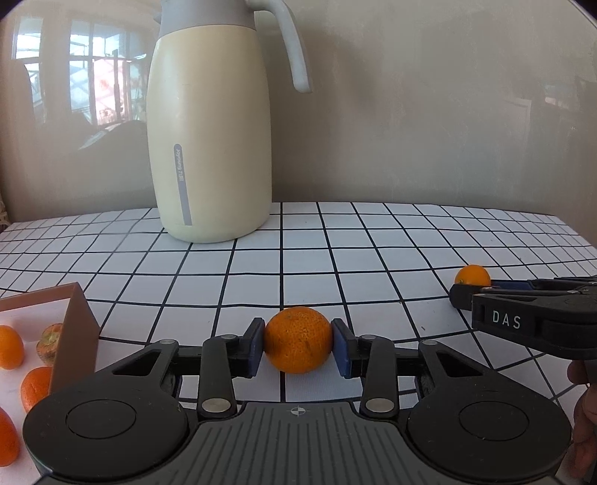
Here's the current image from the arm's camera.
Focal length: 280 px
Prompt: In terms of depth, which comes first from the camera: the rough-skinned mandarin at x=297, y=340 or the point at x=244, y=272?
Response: That would be the rough-skinned mandarin at x=297, y=340.

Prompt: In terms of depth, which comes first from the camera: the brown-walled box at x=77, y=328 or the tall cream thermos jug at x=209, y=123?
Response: That would be the brown-walled box.

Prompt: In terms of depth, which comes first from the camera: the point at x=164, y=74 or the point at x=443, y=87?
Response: That would be the point at x=164, y=74.

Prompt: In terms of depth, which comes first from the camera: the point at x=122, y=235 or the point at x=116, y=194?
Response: That would be the point at x=122, y=235.

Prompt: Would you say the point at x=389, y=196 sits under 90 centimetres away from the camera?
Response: yes

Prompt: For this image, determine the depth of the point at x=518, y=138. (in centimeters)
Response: I'd say 34.5 centimetres.

